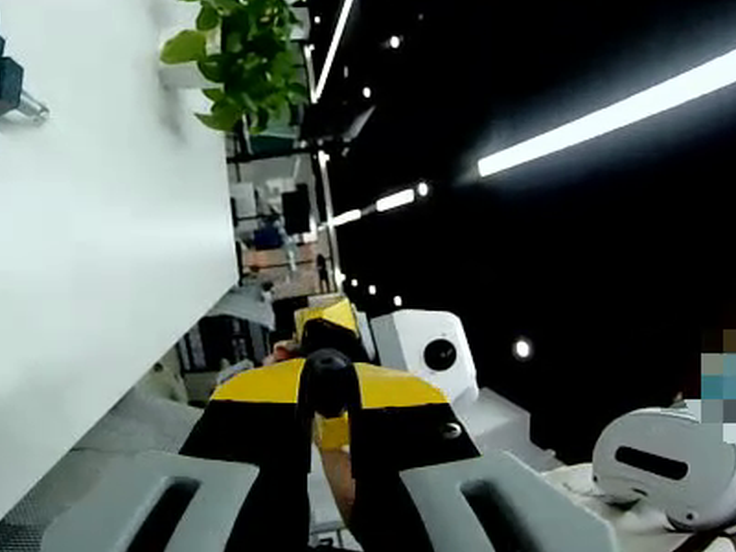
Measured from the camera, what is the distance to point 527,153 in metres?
2.60

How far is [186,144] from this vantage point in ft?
2.74

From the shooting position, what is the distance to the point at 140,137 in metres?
0.49

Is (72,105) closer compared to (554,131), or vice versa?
(72,105)

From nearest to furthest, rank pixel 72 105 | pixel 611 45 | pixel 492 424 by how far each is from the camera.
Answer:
pixel 72 105 < pixel 611 45 < pixel 492 424

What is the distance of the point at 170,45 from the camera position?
52.1cm

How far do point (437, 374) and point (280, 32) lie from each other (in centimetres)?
66.0

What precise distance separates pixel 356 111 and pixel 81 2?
207.4cm

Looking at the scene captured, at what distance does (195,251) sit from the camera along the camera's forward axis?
0.88 metres

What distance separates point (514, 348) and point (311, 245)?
11.196ft

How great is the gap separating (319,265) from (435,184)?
243.0 cm

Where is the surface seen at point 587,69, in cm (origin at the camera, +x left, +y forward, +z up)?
(-161.1, 214.1, 133.5)

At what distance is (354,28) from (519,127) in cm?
339.4

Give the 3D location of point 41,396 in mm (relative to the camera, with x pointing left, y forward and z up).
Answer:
(226, 198, -104)

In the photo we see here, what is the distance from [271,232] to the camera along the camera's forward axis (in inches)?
208.52

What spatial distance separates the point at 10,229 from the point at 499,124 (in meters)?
3.54

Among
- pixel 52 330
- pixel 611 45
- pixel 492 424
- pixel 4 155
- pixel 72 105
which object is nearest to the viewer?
pixel 4 155

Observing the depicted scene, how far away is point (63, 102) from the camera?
0.809 ft

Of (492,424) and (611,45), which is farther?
(492,424)

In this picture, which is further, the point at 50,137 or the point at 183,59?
the point at 183,59

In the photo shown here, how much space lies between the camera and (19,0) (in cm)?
14.2

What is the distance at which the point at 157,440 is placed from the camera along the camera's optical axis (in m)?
0.32

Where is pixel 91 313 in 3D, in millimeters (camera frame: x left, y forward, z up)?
(258, 303, -49)
